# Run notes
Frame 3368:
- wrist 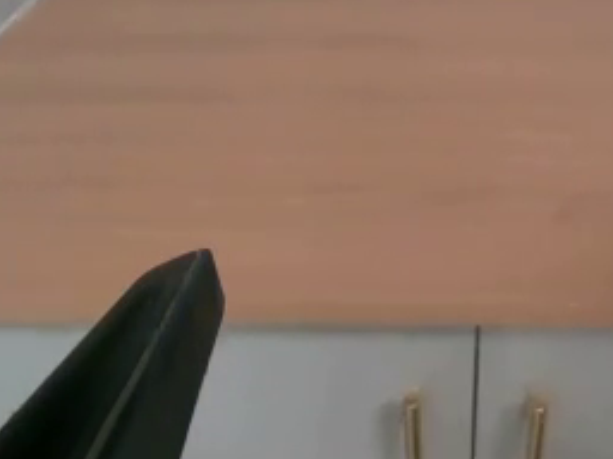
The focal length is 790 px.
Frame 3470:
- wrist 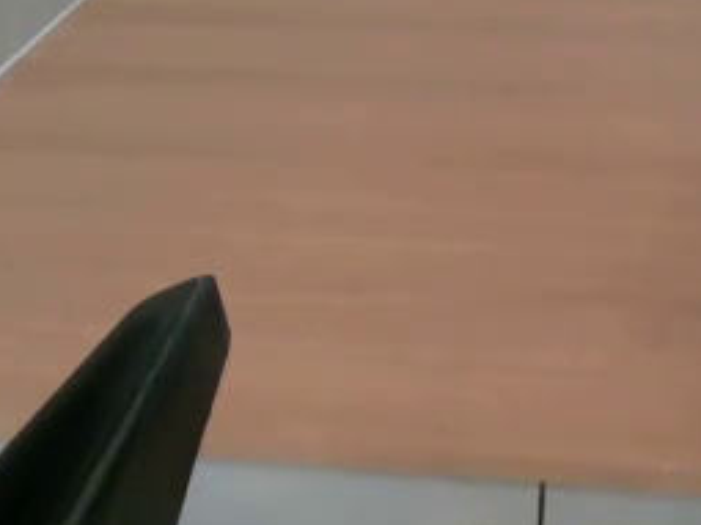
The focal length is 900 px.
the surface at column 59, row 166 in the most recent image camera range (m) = 0.60
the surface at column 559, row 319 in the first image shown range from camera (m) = 0.39
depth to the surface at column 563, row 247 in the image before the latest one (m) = 0.43
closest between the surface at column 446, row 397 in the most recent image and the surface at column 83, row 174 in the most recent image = surface at column 446, row 397 in the most recent image
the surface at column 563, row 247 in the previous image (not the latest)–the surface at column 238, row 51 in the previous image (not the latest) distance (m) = 0.36
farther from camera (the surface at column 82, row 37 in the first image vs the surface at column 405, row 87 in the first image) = surface at column 82, row 37 in the first image
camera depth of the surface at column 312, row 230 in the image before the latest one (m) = 0.47
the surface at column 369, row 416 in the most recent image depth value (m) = 0.40
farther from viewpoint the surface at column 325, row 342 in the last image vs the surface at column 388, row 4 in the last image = surface at column 388, row 4 in the last image
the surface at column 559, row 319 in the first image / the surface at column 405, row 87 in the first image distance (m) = 0.27
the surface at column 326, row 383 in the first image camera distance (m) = 0.47
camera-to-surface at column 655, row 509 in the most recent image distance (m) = 0.36
